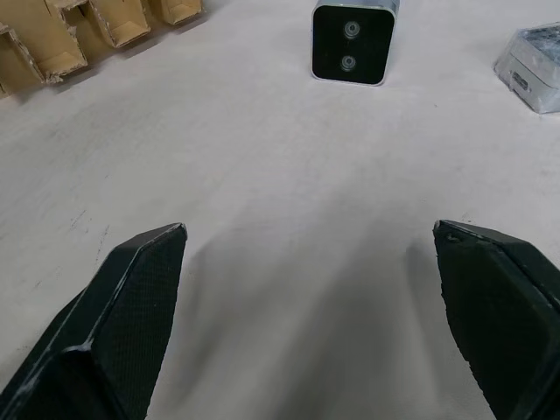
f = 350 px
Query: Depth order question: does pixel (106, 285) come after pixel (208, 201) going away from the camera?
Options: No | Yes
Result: No
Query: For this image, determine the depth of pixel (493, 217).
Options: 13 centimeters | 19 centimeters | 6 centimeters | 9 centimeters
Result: 13 centimeters
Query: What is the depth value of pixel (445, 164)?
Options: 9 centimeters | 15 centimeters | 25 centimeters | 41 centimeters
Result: 15 centimeters
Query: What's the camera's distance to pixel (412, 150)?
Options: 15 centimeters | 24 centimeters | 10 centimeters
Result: 15 centimeters
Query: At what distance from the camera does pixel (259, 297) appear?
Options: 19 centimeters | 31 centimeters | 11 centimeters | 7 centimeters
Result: 11 centimeters
